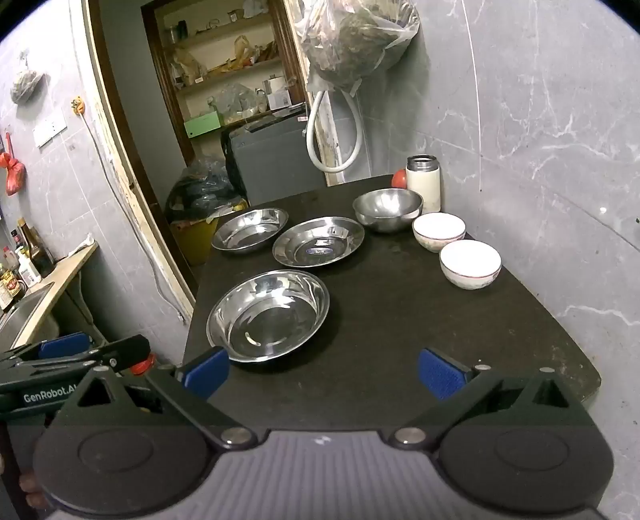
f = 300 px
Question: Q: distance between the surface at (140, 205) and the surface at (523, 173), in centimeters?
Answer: Approximately 112.0 cm.

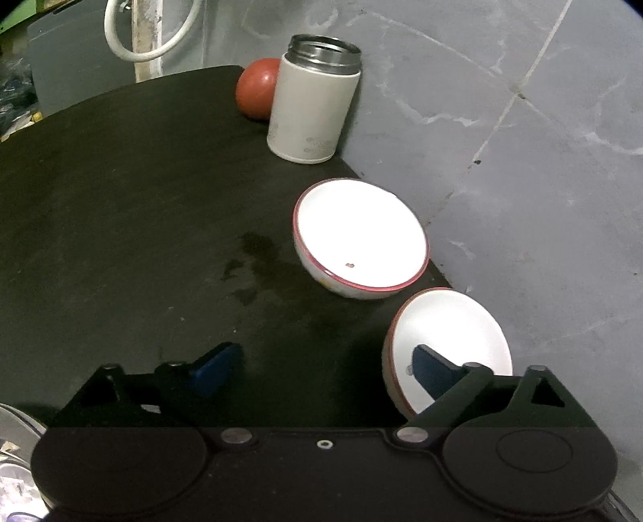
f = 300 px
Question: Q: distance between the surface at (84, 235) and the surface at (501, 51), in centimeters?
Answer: Approximately 30.5 cm.

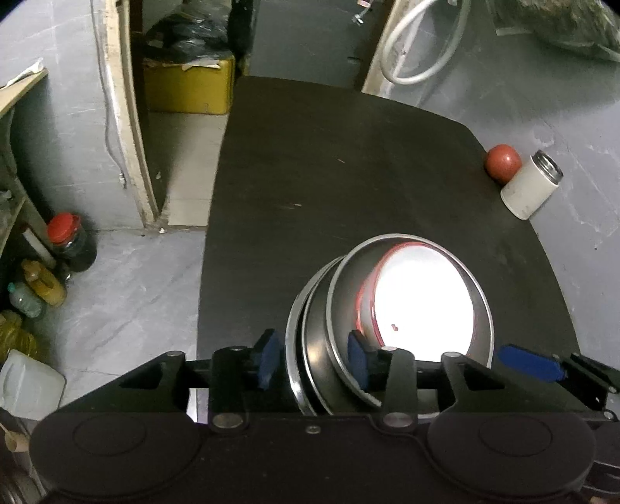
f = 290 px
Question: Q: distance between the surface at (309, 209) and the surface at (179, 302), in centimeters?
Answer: Approximately 82.9 cm.

